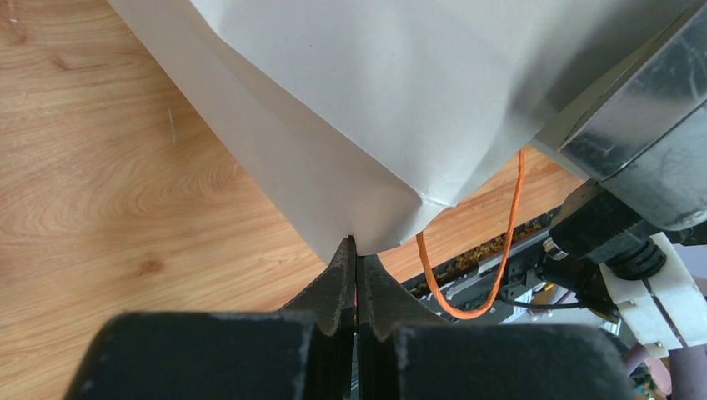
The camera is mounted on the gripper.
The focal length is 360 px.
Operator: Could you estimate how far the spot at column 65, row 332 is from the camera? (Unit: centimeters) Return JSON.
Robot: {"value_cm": 24.7}
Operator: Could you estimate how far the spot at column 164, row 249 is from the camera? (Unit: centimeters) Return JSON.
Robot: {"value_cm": 26.7}
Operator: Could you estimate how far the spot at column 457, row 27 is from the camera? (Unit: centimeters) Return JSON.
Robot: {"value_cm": 10.5}
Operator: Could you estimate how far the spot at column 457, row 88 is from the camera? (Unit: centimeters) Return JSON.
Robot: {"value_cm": 11.1}
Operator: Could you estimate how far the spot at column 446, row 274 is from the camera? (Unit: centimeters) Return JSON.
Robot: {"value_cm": 46.7}
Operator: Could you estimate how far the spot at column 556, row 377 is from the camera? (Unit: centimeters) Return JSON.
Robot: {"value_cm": 3.1}
